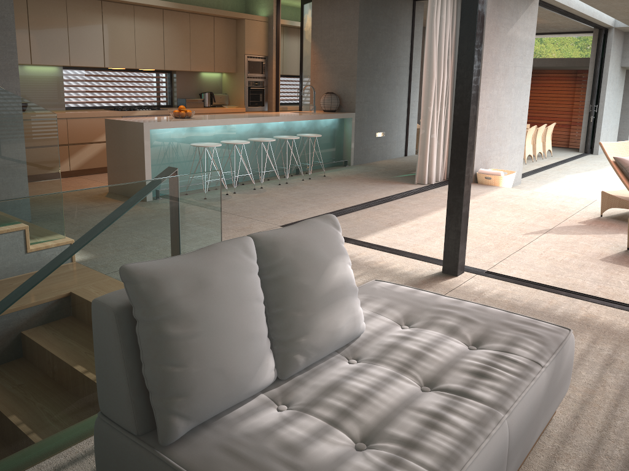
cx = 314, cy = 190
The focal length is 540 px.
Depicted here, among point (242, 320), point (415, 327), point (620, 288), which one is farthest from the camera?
point (620, 288)

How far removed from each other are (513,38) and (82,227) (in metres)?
8.06

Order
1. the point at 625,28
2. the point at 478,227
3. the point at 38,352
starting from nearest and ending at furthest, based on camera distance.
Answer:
the point at 38,352 < the point at 478,227 < the point at 625,28

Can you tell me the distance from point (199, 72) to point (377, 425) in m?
9.00

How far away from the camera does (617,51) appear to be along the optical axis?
14.5 m

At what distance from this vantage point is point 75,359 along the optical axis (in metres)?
2.02

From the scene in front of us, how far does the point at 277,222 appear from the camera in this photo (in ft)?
17.8

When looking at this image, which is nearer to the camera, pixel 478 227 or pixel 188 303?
pixel 188 303

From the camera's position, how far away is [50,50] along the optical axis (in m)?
7.36

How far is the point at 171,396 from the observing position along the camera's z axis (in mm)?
1460

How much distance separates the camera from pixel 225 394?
5.15ft

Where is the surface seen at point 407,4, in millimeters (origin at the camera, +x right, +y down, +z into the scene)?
(1715, -3422, 10004)

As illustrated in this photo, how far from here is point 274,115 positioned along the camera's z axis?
7.90 metres

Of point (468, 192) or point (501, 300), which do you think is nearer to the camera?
point (501, 300)

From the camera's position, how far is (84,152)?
7.70 m

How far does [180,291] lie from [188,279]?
4 centimetres

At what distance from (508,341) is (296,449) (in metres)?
1.04

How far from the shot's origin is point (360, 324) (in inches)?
82.3

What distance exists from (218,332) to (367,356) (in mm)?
688

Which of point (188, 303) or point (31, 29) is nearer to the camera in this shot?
point (188, 303)

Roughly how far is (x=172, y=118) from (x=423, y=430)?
596cm

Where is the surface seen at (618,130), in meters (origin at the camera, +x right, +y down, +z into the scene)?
(8.98, -1.77, 16.06)

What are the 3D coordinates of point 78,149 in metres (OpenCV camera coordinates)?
(-3.32, -0.56, 7.62)
